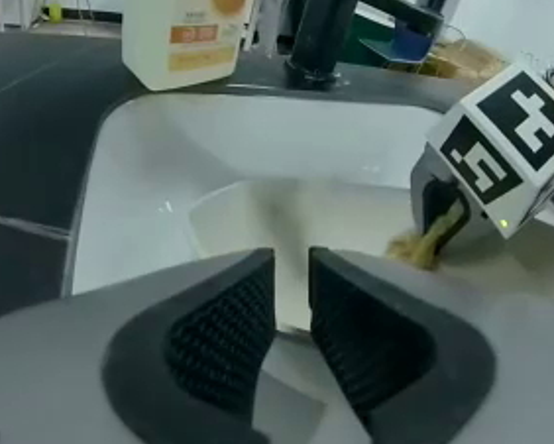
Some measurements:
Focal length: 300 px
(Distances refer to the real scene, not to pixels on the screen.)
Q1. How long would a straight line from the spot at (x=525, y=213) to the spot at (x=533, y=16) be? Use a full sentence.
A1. The actual distance between the spot at (x=525, y=213) and the spot at (x=533, y=16) is close to 5606 mm.

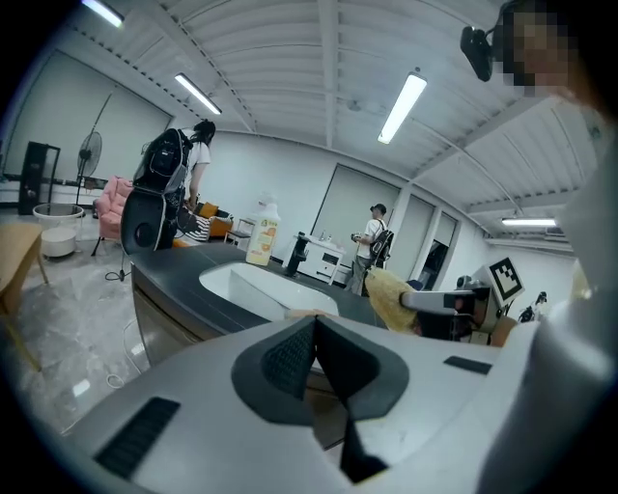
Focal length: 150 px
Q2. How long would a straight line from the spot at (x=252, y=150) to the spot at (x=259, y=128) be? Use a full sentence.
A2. The actual distance between the spot at (x=252, y=150) and the spot at (x=259, y=128) is close to 562 mm.

